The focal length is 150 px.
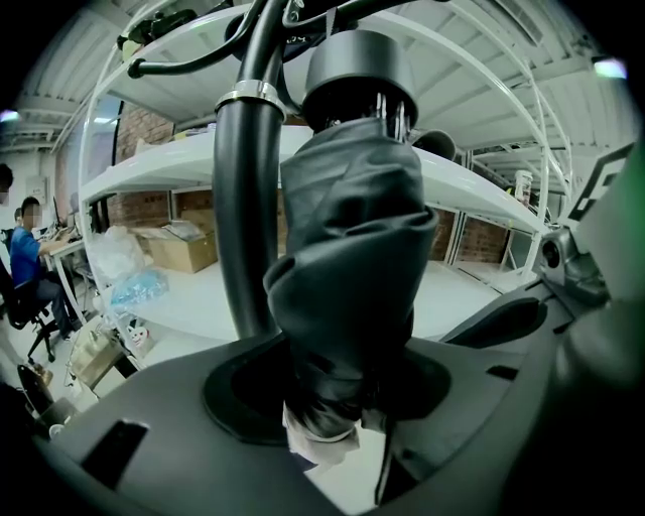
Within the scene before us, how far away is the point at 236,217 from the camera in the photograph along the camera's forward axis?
0.093m

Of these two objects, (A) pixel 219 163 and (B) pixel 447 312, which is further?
(B) pixel 447 312

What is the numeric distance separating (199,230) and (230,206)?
2.483 feet

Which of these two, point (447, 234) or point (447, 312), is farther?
point (447, 234)

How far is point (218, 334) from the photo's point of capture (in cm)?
33.2

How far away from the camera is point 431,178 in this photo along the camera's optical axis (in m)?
0.242

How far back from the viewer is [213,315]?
0.368m

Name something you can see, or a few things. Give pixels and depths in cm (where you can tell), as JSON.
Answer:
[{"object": "seated person", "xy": [25, 253]}, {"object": "folded black umbrella", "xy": [348, 263]}, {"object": "black coat rack pole", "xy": [247, 203], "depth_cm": 9.2}]

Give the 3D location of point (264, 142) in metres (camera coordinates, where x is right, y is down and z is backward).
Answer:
(-0.039, -0.076, -0.083)

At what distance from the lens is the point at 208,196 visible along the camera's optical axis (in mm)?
777

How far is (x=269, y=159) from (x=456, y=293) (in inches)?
33.61

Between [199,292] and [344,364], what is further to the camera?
[199,292]

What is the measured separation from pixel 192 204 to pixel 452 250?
1.847m

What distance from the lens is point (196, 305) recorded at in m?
0.386

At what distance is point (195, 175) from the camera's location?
0.384 meters

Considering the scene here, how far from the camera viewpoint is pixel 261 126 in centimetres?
7.7

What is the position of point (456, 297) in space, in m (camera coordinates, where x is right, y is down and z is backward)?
(0.591, 0.183, -0.545)

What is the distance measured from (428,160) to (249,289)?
35.2 cm
